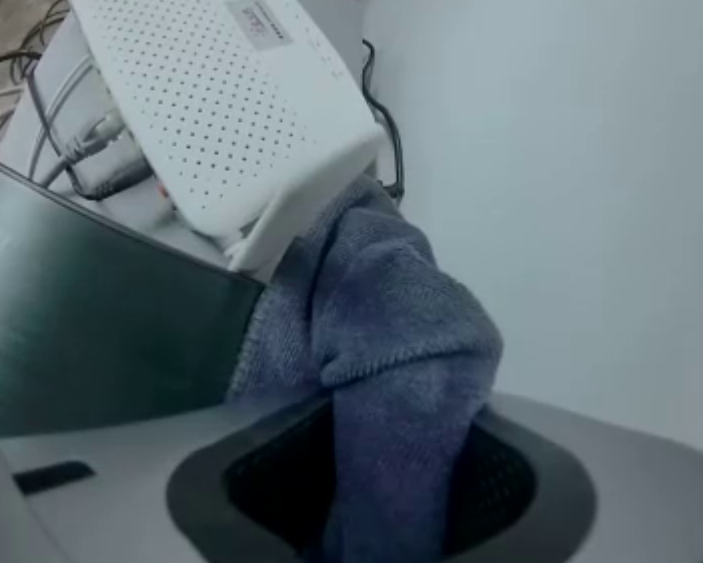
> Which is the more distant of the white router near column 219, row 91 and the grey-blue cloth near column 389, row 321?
The white router, I'd say.
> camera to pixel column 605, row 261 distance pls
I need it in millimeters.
About 80 millimeters from the camera.
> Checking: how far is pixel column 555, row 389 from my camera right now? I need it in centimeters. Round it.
I'd say 10 centimeters.
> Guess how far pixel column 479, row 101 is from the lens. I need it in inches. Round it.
Depth: 6 inches.
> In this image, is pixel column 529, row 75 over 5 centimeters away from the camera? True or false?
true
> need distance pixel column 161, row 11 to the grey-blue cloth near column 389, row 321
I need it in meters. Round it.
My estimate is 0.18 meters.
